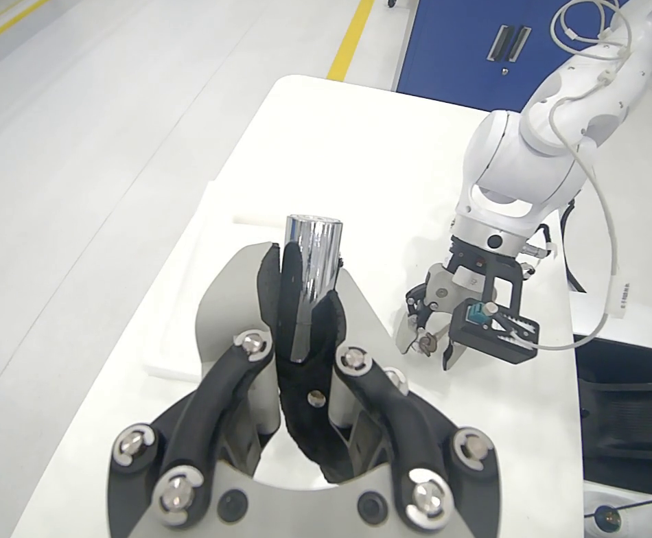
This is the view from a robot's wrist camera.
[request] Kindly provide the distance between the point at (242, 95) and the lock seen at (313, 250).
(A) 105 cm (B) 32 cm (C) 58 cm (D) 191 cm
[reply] (D) 191 cm
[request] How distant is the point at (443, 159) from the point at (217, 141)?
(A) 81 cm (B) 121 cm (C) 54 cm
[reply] (B) 121 cm
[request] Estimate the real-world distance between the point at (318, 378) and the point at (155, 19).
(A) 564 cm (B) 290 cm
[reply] (B) 290 cm
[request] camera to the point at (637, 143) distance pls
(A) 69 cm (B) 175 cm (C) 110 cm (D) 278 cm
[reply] (B) 175 cm
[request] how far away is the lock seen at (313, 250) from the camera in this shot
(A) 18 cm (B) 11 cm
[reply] (B) 11 cm
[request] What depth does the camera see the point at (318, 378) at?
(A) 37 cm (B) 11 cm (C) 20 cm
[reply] (B) 11 cm
